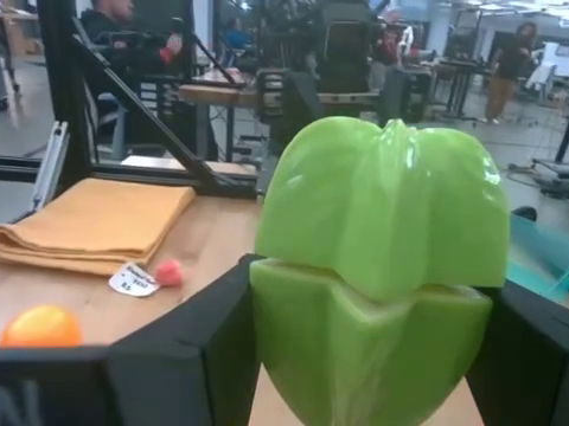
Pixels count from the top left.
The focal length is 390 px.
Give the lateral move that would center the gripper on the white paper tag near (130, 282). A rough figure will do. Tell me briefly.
Roughly 21 cm to the left for the white paper tag near (130, 282).

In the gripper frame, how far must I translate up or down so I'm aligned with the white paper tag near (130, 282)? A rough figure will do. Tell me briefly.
Jog 17 cm down.

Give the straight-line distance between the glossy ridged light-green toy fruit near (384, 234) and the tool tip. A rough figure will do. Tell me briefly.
About 4 cm from the glossy ridged light-green toy fruit near (384, 234).

